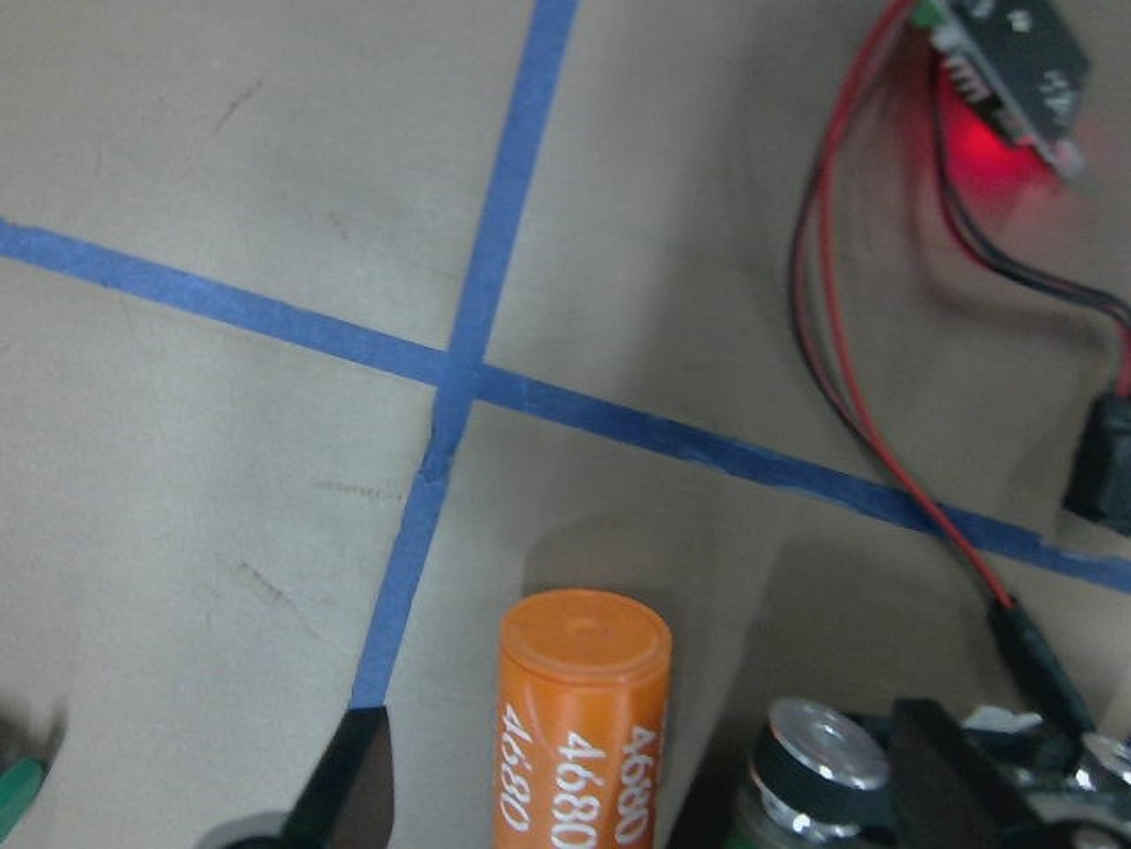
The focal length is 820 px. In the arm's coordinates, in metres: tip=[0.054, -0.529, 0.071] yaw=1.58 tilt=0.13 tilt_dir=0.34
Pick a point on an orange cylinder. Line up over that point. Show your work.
Orange cylinder: at (584, 653)
Spot straight below the gripper: (602, 560)
Gap right in the image ≈ -0.007 m
Gap up in the image ≈ -0.010 m
Image right, in the arm's axes = (cos(yaw), sin(yaw)) = (cos(1.58), sin(1.58)) = (-0.009, 1.000)
Image up, in the arm's axes = (-sin(yaw), cos(yaw)) = (-1.000, -0.009)
Move = gap right × image right + gap up × image up = -0.007 × (-0.009, 1.000) + (-0.010) × (-1.000, -0.009) = (0.010, -0.007) m
New position = tip + move = (0.054, -0.529) + (0.010, -0.007) = (0.064, -0.536) m
Distance to move = √(0.010² + (-0.007)²) = 0.012 m
Lined up already (within 0.02 m)? 0.012 < 0.02, so yes
